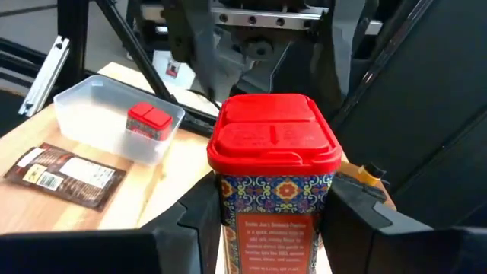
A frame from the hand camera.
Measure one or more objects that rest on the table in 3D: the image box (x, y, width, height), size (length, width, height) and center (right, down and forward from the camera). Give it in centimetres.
brown food package: [5, 143, 121, 68], [12.3, 6.9, 2.2], [-24.6, 5.2, 35.2] cm

